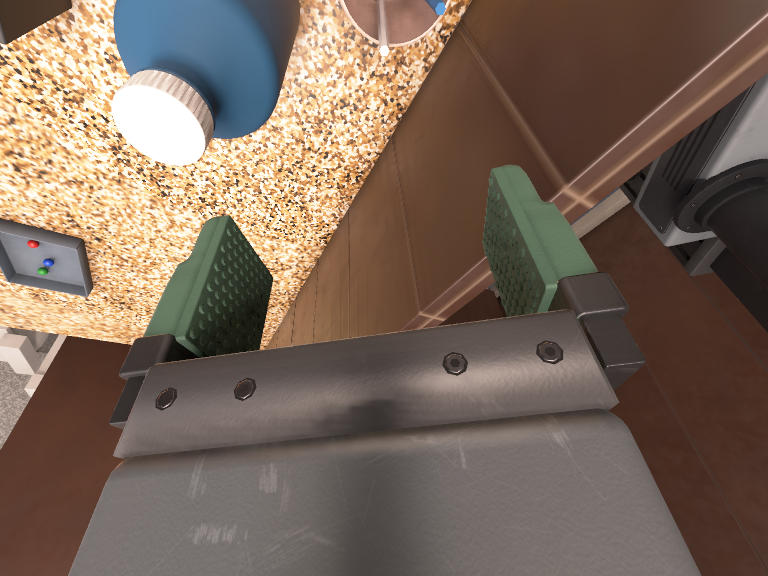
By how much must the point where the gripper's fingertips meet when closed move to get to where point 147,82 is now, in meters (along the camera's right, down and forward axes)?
(-0.089, -0.061, 0.003)

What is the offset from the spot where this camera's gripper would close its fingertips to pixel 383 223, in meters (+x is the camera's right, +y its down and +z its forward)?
(0.007, -0.044, 0.206)

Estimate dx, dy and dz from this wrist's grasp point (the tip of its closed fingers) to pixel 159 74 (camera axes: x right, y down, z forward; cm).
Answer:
(-8.8, -6.8, 0.8)

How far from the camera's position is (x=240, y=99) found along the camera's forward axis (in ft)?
0.585

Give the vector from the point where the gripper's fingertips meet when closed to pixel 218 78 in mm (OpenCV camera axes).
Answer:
(-77, -83, 35)

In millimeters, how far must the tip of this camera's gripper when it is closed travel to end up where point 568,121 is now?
119

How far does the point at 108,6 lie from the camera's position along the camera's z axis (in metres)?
0.272

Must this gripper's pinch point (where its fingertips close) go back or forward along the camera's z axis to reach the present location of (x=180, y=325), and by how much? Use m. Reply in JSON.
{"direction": "back", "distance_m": 0.039}

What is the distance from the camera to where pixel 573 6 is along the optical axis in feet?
0.580

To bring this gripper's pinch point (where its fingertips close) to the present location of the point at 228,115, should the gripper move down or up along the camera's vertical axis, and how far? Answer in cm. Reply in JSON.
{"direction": "up", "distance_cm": 7.4}

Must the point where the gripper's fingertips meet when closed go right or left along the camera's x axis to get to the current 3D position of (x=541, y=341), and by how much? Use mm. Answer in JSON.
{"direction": "right", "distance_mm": 38}

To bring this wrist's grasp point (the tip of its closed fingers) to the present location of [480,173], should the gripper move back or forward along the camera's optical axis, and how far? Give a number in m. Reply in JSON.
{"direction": "forward", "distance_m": 0.083}

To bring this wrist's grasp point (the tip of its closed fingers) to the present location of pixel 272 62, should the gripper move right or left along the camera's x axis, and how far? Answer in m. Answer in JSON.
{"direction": "left", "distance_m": 0.056}

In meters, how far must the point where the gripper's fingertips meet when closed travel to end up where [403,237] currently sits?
0.161

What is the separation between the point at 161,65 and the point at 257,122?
0.191ft

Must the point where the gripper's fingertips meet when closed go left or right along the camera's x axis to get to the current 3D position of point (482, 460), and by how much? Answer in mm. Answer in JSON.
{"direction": "right", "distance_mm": 23}

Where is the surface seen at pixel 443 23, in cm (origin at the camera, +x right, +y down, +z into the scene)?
(5.5, -24.3, 29.7)

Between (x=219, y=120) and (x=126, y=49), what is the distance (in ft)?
0.163

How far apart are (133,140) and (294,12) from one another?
18.4cm

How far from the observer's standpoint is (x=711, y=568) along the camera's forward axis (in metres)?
1.052
